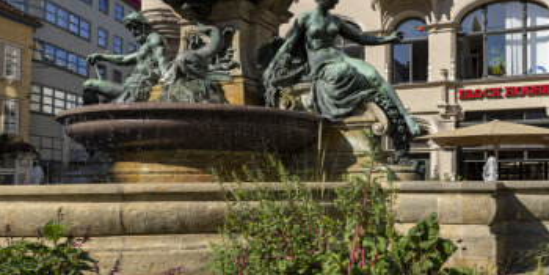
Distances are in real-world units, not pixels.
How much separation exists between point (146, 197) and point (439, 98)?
60.3 ft

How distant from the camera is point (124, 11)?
47.0 metres

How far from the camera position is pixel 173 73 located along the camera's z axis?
6.44 metres

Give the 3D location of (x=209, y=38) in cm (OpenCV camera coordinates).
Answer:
(-82, -126, 711)

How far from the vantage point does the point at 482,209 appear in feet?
14.6

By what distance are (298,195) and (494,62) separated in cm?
1964

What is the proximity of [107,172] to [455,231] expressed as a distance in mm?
3824

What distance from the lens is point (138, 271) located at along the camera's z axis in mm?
3845

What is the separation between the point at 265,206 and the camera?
288 centimetres

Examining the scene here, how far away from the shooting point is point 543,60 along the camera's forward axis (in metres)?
20.0

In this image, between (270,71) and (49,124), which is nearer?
(270,71)

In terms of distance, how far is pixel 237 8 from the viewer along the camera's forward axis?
722cm

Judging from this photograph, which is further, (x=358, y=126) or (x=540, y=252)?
(x=358, y=126)

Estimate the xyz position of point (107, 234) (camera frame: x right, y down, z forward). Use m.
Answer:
(-1.15, 0.67, 3.94)

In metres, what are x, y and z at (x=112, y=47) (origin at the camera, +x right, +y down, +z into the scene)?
(-12.71, -7.04, 44.18)

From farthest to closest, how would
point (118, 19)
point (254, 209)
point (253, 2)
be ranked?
point (118, 19) > point (253, 2) > point (254, 209)

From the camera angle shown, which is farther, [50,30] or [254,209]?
[50,30]

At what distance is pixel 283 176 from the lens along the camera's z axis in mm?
3125

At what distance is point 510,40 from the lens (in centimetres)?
2054

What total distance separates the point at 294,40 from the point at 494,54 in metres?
16.2

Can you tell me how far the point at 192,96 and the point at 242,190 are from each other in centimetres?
328

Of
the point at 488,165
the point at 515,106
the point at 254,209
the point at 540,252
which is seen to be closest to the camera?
the point at 254,209

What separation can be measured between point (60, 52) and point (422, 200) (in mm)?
36164
